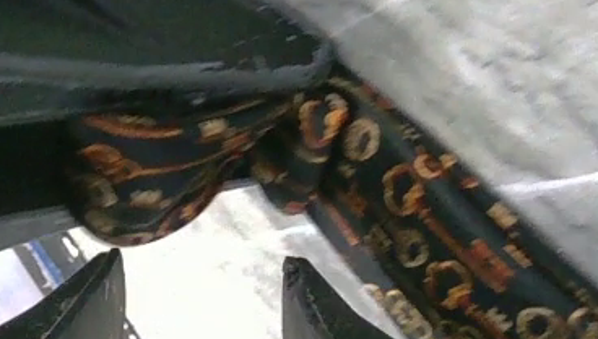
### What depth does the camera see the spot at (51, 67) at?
Around 0.116 m.

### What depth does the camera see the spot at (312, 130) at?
Around 0.152 m.

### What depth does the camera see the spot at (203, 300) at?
Around 0.267 m.

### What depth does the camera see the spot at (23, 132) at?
Around 0.158 m.

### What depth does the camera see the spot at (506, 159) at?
Around 0.129 m.

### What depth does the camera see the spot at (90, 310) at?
Around 0.109 m.

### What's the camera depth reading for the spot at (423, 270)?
Estimated at 0.147 m.

